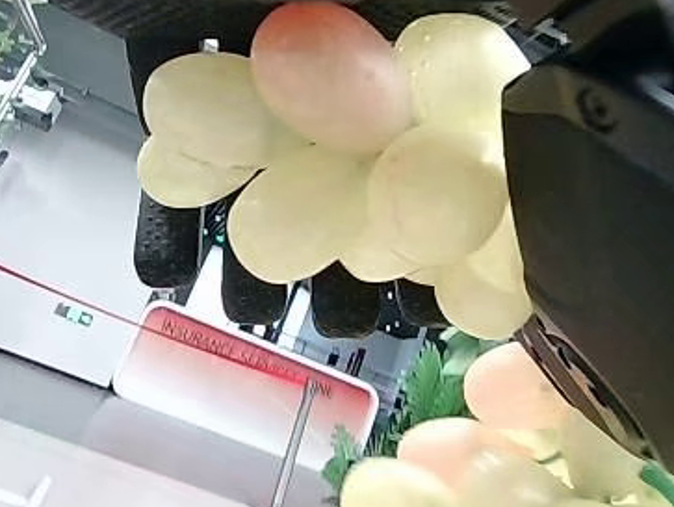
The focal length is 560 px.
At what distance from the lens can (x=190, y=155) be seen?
0.294 ft

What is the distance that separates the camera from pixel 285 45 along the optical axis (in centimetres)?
7.8

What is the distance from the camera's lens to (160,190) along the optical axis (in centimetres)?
9.8

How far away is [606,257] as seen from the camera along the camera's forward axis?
0.080 m

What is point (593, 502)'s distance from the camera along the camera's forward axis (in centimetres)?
12.1

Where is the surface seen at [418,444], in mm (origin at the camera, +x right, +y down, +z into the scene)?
(19, 45, 140)

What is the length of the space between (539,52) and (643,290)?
40 mm

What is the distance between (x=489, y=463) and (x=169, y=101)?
3.94 inches

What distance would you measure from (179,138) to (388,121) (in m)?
0.033

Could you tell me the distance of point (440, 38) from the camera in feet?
0.302

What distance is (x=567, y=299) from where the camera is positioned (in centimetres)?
9.0

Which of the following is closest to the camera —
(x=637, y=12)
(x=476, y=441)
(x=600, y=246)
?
(x=637, y=12)

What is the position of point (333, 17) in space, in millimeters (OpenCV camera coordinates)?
(-1, -34, 79)

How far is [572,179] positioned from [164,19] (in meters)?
0.063

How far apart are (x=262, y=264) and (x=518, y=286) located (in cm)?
4.2

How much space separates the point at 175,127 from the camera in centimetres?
8.6

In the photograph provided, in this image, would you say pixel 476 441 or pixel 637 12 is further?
pixel 476 441

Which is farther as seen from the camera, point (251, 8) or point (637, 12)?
point (251, 8)

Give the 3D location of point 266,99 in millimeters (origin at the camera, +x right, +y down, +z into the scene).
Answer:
(-11, -23, 83)

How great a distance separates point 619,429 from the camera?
106mm

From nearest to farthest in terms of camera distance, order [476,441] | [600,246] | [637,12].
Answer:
[637,12] → [600,246] → [476,441]

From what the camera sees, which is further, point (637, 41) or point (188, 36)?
point (188, 36)
